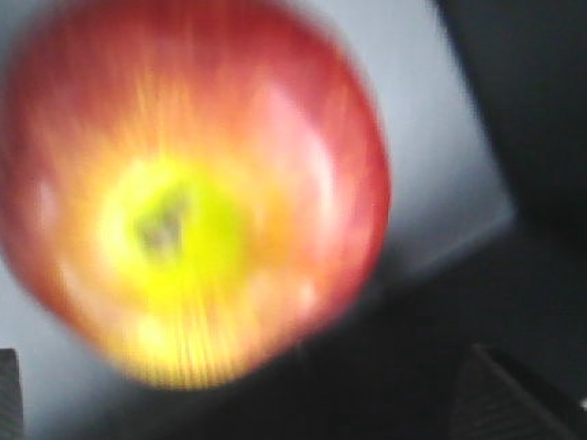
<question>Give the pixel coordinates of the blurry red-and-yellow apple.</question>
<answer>x=188, y=196</answer>
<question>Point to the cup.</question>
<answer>Can't see any cup.</answer>
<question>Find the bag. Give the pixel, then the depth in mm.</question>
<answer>No bag visible.</answer>
